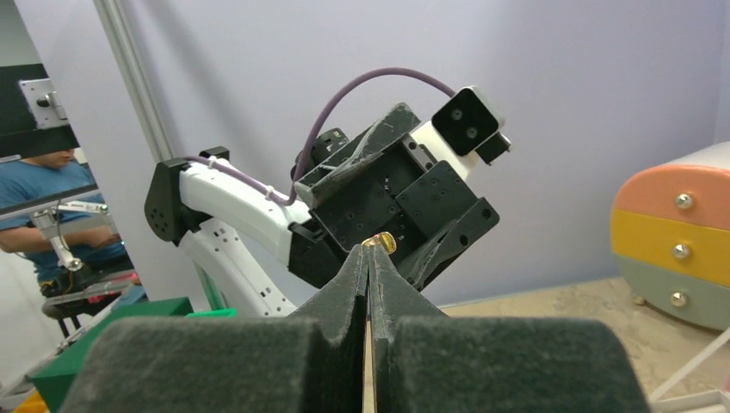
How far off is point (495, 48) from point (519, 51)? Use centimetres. Roughly 4.3 centimetres
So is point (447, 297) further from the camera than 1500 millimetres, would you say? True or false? False
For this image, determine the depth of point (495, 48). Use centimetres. Roughly 65.8 centimetres
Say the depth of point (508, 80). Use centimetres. Roughly 67.3 centimetres
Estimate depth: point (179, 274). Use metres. Roughly 0.924 metres
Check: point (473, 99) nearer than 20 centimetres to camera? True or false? False
